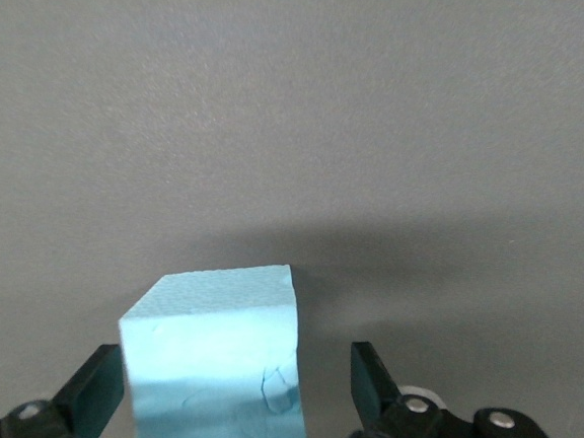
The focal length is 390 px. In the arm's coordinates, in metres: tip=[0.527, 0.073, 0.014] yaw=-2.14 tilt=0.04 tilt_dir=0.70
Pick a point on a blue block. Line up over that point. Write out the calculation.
Blue block: at (211, 337)
Spot straight below the gripper: (238, 368)
Error right in the picture ≈ -0.004 m
Error up in the picture ≈ 0.028 m
Picture right, in the arm's axes = (cos(yaw), sin(yaw)) = (cos(-2.14), sin(-2.14)) = (-0.539, -0.842)
Picture up, in the arm's axes = (-sin(yaw), cos(yaw)) = (0.842, -0.539)
Move = error right · picture right + error up · picture up = -0.004 · (-0.539, -0.842) + 0.028 · (0.842, -0.539) = (0.026, -0.012) m
New position = tip + move = (0.527, 0.073) + (0.026, -0.012) = (0.553, 0.061) m
Distance to move = √(0.026² + (-0.012)²) = 0.029 m
Already lined up (within 0.02 m)? 0.029 ≥ 0.02, so no
